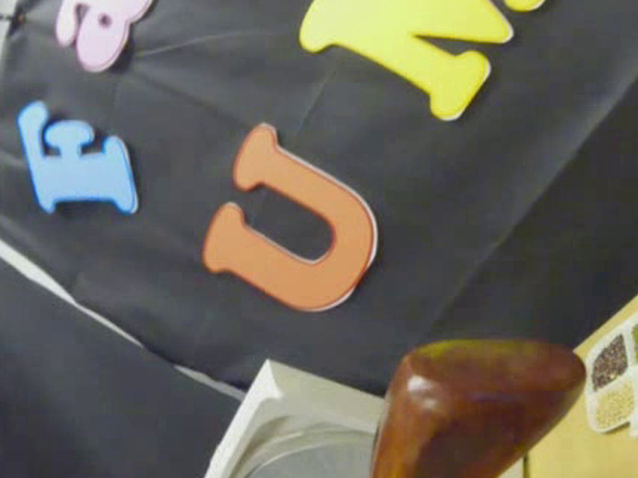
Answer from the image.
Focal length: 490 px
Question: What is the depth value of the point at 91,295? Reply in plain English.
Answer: That's 33.8 inches.

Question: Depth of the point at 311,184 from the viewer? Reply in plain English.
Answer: The point at 311,184 sits about 29.1 inches away.

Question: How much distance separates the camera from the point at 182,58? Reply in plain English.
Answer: 29.1 inches or so.

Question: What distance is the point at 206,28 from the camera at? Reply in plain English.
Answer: It's roughly 27.9 inches from the lens.

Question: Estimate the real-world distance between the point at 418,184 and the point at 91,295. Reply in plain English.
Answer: approx 25.9 inches

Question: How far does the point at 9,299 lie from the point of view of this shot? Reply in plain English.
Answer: Around 34.6 inches.

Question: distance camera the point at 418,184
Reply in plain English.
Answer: Looks like 26.7 inches.

